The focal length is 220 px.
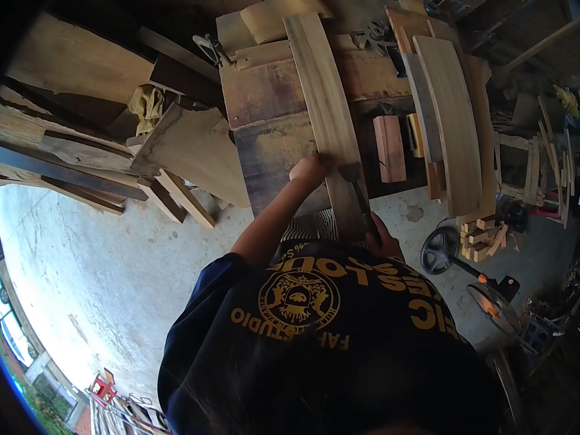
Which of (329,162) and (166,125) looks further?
(166,125)

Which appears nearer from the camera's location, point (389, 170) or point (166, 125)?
point (389, 170)

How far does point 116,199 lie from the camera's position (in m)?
1.28

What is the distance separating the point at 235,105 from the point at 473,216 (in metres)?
0.85

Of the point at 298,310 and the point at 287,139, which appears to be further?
the point at 287,139

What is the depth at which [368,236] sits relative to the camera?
0.49 meters

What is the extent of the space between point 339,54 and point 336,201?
1.341ft

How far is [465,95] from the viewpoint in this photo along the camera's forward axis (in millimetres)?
401

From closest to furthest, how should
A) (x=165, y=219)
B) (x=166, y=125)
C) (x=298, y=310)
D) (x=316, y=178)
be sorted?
(x=298, y=310) < (x=316, y=178) < (x=166, y=125) < (x=165, y=219)

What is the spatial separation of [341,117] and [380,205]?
99.2 cm

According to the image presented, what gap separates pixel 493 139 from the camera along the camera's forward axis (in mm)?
513

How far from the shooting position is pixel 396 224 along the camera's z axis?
1.40 metres

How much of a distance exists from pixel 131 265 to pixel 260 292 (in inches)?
71.90

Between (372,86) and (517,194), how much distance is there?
160.4cm

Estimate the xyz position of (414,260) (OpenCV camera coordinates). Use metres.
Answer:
(0.924, 0.326, 1.464)

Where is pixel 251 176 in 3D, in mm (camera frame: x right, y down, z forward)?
(-103, -110, 584)

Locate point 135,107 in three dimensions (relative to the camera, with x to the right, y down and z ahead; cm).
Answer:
(-70.6, -48.1, 72.8)

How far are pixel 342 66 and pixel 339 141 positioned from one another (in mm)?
209

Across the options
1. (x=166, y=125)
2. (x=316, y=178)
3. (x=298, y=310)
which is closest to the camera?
(x=298, y=310)

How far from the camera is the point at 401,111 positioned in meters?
0.53

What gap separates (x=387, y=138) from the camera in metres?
0.51

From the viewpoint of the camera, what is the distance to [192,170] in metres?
0.86

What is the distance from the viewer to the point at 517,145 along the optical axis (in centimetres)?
88.3
